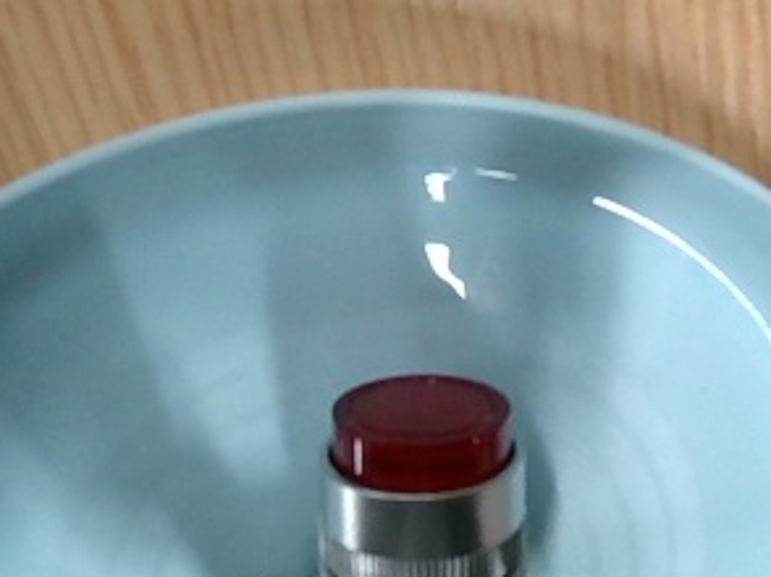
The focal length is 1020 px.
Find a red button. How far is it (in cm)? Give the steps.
Location: (413, 434)
Edges: (334, 434), (510, 434)
Size in pixels = 510 - 334 = 176 px
True size ~ 2.2 cm
Depth = focal length * true size / size in pixels = 1020 * 2.2 / 176 = 12.8 cm
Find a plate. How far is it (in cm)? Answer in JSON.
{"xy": [17, 489], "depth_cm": 15.0}
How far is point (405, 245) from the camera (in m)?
0.144
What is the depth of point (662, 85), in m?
0.145
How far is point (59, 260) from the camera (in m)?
0.132
